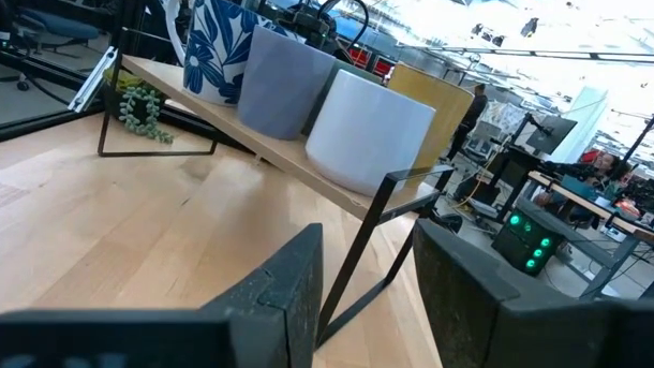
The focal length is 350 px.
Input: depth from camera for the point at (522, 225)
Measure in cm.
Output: 333.1 cm.
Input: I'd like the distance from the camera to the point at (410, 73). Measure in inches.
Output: 14.2 in.
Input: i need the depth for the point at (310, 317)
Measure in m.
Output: 0.087 m.
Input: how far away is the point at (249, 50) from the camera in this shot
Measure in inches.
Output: 14.9 in.
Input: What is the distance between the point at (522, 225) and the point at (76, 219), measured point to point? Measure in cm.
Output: 368.4 cm.
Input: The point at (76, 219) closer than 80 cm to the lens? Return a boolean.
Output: True
